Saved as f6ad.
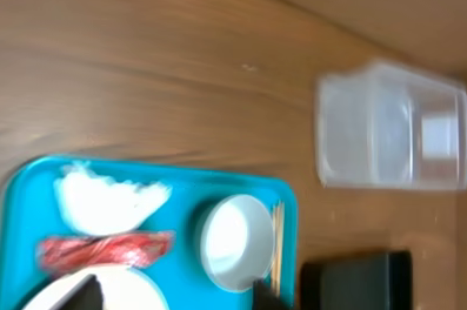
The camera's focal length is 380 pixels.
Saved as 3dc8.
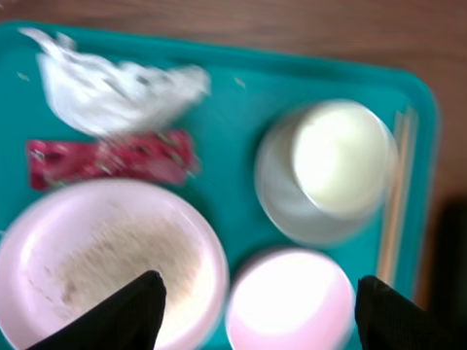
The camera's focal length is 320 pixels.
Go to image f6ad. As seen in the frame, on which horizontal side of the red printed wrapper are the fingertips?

right

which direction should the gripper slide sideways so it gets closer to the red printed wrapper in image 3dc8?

left

